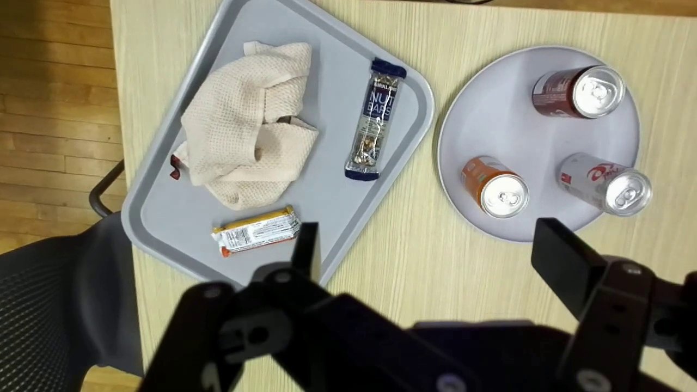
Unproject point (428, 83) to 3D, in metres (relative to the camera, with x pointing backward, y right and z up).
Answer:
(-0.523, 0.101, 0.143)

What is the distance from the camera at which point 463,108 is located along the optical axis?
0.524 metres

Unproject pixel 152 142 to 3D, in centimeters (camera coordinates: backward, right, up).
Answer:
(-53.5, -26.9, 6.6)

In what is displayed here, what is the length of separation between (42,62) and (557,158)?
1475 mm

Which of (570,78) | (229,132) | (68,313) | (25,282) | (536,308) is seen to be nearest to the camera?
(570,78)

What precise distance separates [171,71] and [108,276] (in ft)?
2.118

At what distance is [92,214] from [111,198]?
0.114 meters

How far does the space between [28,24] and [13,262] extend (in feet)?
3.163

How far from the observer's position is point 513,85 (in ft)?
1.699

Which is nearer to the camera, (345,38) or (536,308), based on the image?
(345,38)

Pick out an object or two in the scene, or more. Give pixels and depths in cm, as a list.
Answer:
- round plate (507, 114): 52.8 cm
- gray tray (329, 199): 56.4 cm

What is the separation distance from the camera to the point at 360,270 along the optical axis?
59.0 centimetres

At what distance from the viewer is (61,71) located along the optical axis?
1.249m

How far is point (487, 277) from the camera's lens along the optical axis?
0.593 metres

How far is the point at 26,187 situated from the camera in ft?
4.414

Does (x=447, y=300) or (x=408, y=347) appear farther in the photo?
(x=447, y=300)

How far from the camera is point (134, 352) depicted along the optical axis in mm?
976

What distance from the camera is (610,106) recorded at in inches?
16.73
